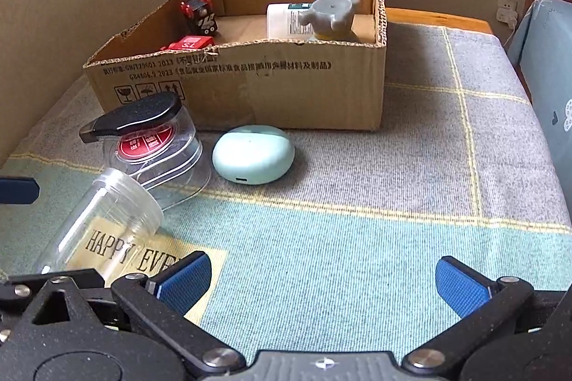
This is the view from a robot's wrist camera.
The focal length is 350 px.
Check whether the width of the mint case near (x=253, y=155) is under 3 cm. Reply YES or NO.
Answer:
NO.
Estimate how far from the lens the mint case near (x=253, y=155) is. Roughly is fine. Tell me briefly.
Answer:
24 cm or so.
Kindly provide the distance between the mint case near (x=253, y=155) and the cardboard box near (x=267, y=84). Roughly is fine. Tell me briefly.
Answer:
Close to 5 cm.
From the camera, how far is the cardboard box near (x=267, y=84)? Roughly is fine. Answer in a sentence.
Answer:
I'd estimate 25 cm.
